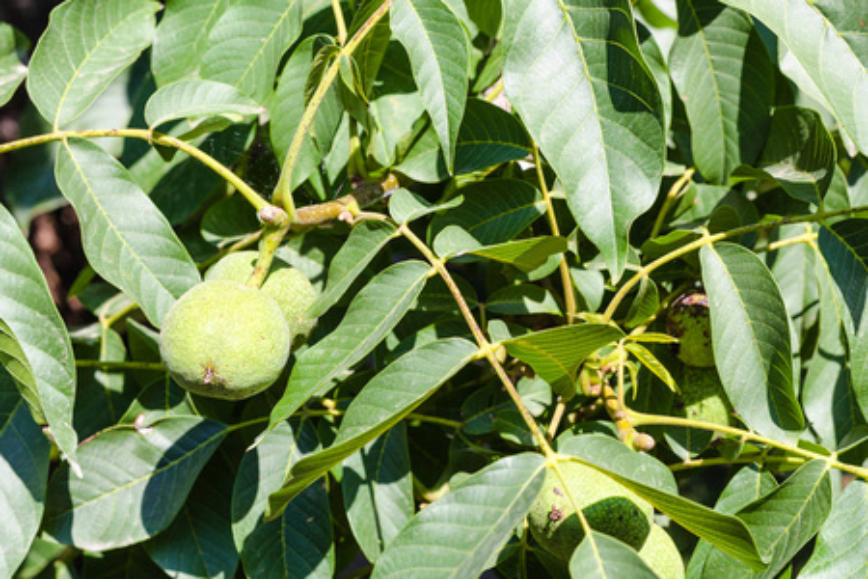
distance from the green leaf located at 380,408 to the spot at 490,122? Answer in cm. Around 13.0 cm, point to point.
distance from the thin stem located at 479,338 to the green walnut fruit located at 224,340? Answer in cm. Around 8.9 cm, point to point.
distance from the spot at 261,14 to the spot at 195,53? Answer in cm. Around 3.8 cm, point to point.
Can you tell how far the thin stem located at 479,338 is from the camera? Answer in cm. 42.6 cm or so.
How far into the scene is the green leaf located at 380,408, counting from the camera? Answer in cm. It's 40.0 cm away.
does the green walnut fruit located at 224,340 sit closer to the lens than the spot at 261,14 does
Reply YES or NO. YES.
